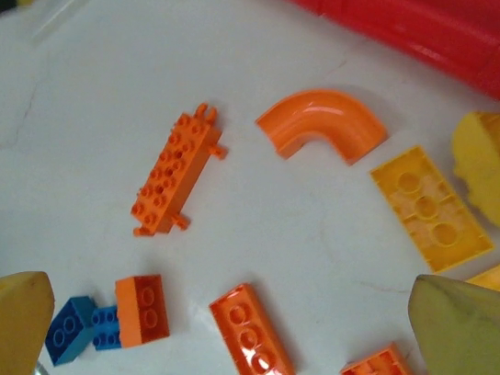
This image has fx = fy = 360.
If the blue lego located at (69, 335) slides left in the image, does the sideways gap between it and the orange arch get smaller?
no
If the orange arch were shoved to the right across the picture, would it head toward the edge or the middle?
the edge
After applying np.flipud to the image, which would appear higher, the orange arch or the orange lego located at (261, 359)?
the orange lego
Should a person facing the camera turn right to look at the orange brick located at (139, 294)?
yes
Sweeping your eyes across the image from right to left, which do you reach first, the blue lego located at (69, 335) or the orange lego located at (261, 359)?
the orange lego
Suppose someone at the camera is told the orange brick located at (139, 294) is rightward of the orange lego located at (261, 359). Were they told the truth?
no
